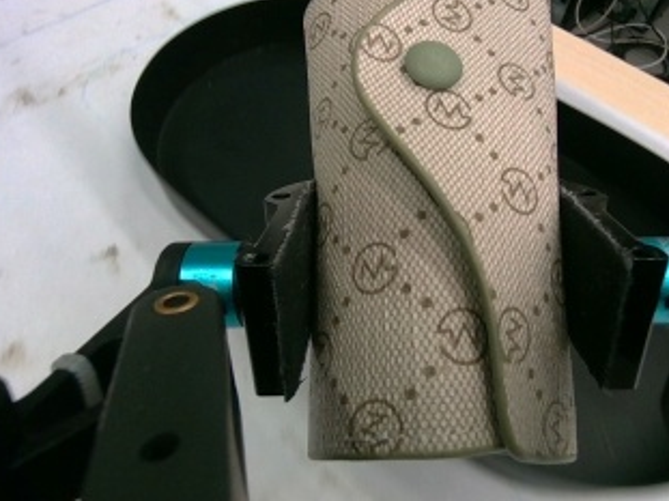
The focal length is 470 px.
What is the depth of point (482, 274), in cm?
8.5
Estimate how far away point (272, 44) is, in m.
0.269
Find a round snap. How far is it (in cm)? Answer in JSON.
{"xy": [433, 63], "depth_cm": 9.0}
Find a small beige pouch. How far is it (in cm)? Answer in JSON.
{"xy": [437, 222], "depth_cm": 8.8}
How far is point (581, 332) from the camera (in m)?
0.092
